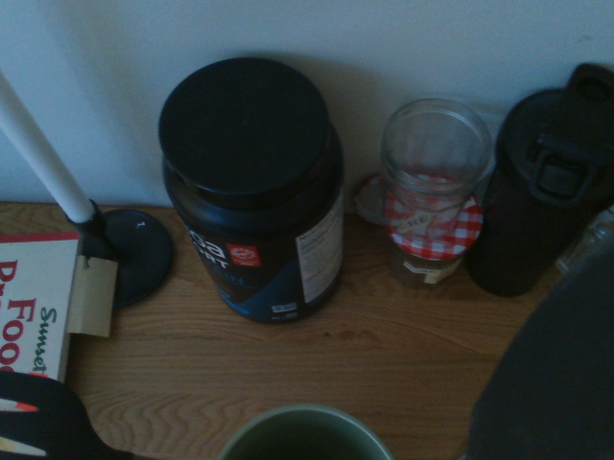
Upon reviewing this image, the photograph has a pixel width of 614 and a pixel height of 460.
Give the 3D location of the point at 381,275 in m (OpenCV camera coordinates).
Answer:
(0.073, 0.043, 0.572)

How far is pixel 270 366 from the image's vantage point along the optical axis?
0.53 meters

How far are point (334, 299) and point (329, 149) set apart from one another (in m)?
0.21

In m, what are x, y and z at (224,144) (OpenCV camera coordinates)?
(-0.052, -0.055, 0.367)

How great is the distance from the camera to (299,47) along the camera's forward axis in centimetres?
40.0

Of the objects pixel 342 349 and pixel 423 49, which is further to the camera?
pixel 342 349

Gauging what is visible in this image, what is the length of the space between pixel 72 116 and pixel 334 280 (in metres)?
0.26

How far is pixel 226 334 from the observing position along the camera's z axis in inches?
21.57

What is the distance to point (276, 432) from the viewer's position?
399 mm

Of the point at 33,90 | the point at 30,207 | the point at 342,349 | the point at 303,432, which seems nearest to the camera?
the point at 303,432

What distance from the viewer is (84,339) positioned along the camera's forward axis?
0.55m

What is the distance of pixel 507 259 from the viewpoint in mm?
496

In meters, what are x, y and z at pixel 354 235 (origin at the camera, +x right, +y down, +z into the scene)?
(0.049, 0.004, 0.594)

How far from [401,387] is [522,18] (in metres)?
0.32

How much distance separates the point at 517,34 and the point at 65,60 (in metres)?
0.32

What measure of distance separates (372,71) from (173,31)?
140mm

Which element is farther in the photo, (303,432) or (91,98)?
(91,98)

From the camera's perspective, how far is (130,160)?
538 millimetres

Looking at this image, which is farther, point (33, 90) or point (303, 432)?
point (33, 90)

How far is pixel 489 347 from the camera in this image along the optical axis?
53.5cm

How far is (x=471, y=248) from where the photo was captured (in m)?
0.54

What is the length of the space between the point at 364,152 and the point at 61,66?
247 mm

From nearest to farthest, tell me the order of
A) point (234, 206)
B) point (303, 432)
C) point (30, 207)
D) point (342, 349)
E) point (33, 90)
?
point (234, 206) → point (303, 432) → point (33, 90) → point (342, 349) → point (30, 207)
